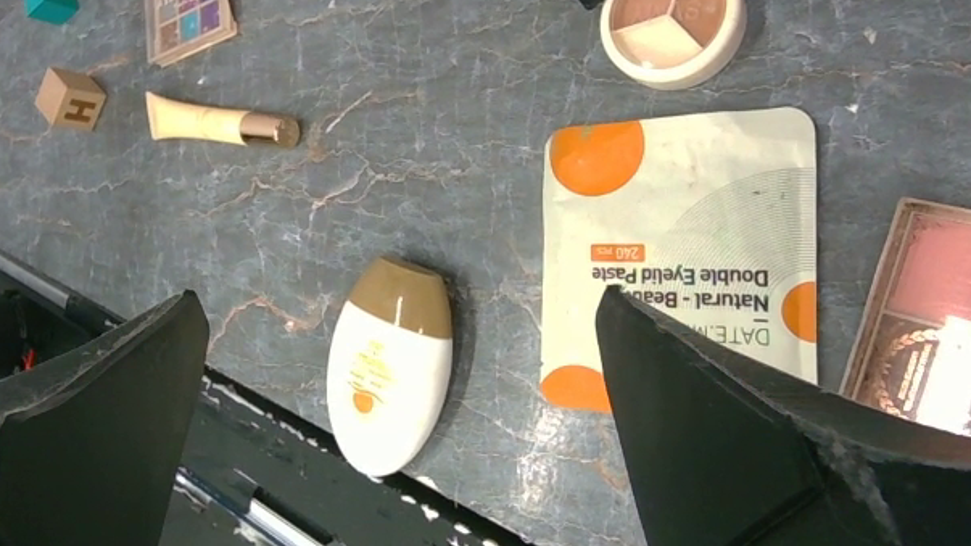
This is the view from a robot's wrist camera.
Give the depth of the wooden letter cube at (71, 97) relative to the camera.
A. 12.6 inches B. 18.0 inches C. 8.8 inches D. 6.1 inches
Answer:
B.
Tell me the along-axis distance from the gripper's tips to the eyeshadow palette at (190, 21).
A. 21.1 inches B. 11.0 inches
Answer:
B.
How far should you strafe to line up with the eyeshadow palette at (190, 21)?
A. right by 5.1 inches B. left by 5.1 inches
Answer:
B.
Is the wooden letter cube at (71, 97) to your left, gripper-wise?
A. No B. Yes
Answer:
B.
